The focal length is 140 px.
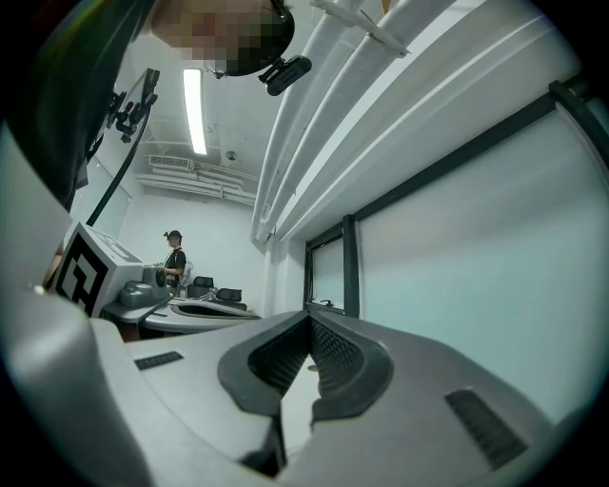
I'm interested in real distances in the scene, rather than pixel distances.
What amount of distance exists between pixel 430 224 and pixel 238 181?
2.855 meters

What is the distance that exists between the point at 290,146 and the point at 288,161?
1.029 feet

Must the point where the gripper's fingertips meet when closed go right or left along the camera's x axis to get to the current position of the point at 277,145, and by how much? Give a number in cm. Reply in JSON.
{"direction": "left", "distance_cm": 18.1}

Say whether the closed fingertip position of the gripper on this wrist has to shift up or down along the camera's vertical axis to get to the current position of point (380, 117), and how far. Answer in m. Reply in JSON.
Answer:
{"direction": "up", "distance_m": 0.742}

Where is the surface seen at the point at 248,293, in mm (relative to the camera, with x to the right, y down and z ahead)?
(-1068, 933, 2473)

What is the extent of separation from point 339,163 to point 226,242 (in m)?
2.417

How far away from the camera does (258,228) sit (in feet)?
7.284

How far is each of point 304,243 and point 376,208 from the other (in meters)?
1.202

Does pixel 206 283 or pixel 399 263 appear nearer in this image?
pixel 399 263

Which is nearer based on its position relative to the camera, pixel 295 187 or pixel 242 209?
pixel 295 187

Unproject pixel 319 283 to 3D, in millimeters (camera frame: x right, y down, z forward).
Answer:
(153, 501, 1716)

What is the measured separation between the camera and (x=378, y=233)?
1.002 m

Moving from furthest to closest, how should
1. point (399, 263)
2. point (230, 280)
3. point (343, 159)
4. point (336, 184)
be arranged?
point (230, 280) → point (336, 184) → point (343, 159) → point (399, 263)

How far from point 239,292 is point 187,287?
1078 millimetres

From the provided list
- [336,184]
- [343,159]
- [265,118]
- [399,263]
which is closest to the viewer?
[399,263]

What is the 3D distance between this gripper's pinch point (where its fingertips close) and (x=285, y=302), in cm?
184.3

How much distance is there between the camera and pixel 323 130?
27.68 inches

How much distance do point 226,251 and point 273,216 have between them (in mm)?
1405

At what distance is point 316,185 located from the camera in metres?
1.212

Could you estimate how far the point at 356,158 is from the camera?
2.776 feet

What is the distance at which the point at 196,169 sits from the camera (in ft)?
6.942

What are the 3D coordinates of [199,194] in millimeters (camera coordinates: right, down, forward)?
(-2217, -1004, 2487)

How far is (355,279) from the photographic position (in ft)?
3.563

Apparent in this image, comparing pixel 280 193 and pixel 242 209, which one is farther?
pixel 242 209

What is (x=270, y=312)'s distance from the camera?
92.40 inches

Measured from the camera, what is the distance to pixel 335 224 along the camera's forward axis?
1439mm

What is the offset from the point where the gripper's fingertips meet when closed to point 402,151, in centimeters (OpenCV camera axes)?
(49.4, -51.6, 46.8)
